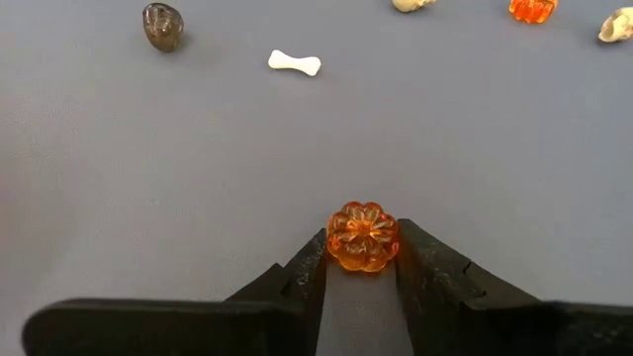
Q: What's the range from the camera to the white bone at (295, 64)?
A: about 129 millimeters
Q: I want the one farther from the camera, the point at (310, 336) or the dark rounded trinket at (162, 26).
A: the dark rounded trinket at (162, 26)
Q: Can you tell if the point at (181, 243) is more than 190 millimeters away from the camera?
A: no
